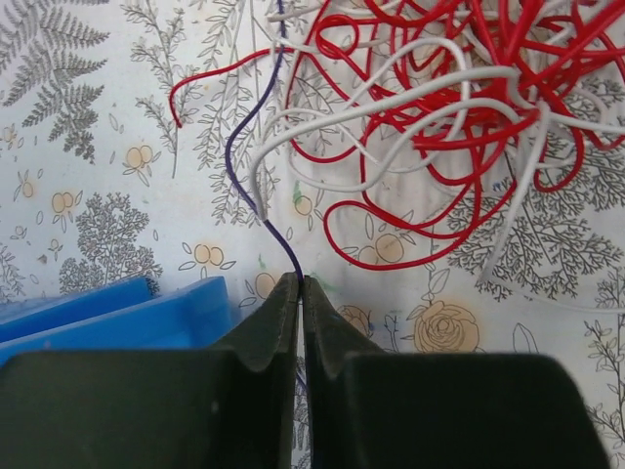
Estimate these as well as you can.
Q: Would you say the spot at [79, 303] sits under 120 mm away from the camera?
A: No.
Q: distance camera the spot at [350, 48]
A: The spot at [350, 48] lies at roughly 154 mm from the camera.
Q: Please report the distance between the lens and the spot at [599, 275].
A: The range from the camera to the spot at [599, 275] is 140 mm.
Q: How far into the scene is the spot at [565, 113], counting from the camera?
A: The depth of the spot at [565, 113] is 124 mm.
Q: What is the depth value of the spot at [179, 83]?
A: The spot at [179, 83] is at a depth of 181 mm.
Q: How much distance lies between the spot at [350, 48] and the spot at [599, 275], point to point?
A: The segment joining the spot at [350, 48] and the spot at [599, 275] has a length of 129 mm.
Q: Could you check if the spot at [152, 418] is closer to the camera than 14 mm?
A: No.
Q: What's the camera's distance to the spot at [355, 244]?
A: Looking through the camera, the spot at [355, 244] is about 166 mm away.
